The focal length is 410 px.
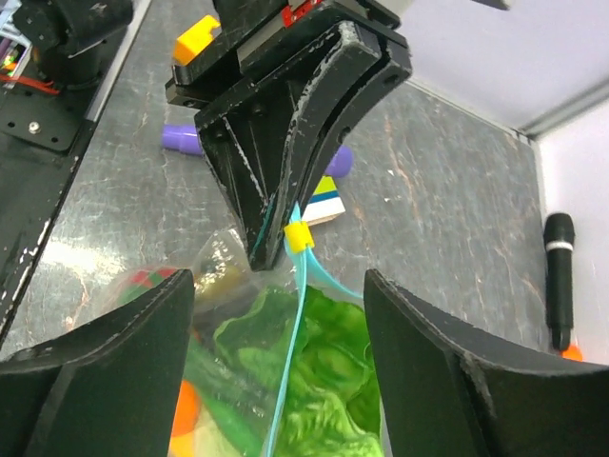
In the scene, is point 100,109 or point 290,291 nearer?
point 290,291

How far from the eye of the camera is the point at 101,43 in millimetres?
447

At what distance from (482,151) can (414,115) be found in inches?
5.78

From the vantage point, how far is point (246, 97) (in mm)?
185

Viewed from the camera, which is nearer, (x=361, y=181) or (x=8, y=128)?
(x=8, y=128)

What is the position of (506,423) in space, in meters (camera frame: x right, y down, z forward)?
(0.028, 0.027, 0.058)

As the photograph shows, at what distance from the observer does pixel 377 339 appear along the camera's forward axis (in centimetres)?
13.0

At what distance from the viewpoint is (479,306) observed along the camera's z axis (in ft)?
1.965

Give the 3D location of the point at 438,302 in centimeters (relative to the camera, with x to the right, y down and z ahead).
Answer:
(18.1, 10.0, 56.8)

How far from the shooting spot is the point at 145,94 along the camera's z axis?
1.543 feet

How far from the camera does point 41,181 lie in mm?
388

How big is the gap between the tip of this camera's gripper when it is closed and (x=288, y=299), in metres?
0.075

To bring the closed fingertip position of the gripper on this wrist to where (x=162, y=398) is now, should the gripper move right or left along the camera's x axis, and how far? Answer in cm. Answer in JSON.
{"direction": "left", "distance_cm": 2.8}

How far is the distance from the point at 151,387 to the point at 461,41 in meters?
0.754

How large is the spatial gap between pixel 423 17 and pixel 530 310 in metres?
0.490

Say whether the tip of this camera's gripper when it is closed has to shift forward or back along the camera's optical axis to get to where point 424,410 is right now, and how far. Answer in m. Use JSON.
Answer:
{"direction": "back", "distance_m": 0.061}

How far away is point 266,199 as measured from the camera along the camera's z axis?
20.1 centimetres

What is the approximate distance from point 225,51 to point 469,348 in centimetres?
15.3

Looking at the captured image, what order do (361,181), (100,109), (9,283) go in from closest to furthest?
(9,283), (100,109), (361,181)

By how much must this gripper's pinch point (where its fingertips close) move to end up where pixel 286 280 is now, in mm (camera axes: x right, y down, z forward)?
(0, 10, 70)

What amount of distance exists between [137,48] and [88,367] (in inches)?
20.13

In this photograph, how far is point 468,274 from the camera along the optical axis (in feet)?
2.003

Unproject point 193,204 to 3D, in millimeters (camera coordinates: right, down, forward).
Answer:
(-124, -27, 454)

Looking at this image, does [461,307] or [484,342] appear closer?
[484,342]

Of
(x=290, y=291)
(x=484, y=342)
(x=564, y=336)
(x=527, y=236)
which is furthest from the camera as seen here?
(x=527, y=236)

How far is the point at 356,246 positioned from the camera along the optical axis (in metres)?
0.536

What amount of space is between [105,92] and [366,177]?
34.8 centimetres
